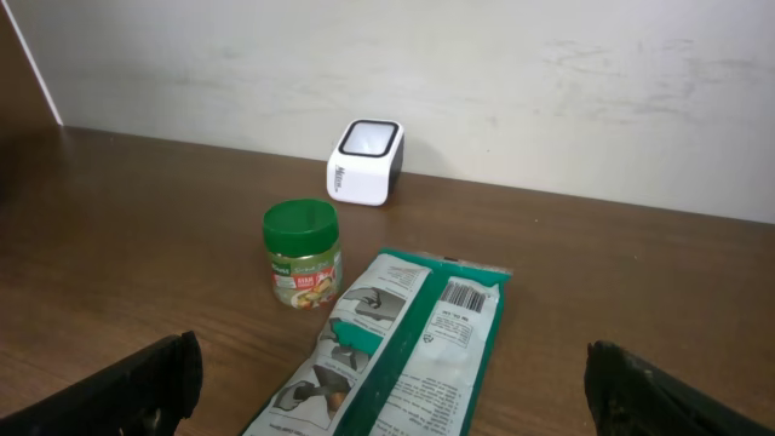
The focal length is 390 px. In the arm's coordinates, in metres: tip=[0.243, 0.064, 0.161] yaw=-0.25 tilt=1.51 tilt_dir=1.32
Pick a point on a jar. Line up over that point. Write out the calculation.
Jar: at (299, 219)
Where the gripper would land: below the picture
Offset right in the picture ~ -0.074 m
Offset up in the picture ~ 0.231 m
Picture right, in the arm's axes = (cos(yaw), sin(yaw)) = (cos(-0.25), sin(-0.25)) = (0.969, -0.247)
Picture up, in the arm's axes = (-sin(yaw), cos(yaw)) = (0.247, 0.969)
Move = offset right * picture right + offset up * picture up = -0.074 * (0.969, -0.247) + 0.231 * (0.247, 0.969) = (-0.015, 0.242) m
New position = tip + move = (0.243, 0.064) + (-0.015, 0.242) = (0.228, 0.306) m
Length of the move = sqrt((-0.015)**2 + 0.242**2) = 0.242 m
Lined up to begin with (within 0.02 m)? 0.242 >= 0.02, so no
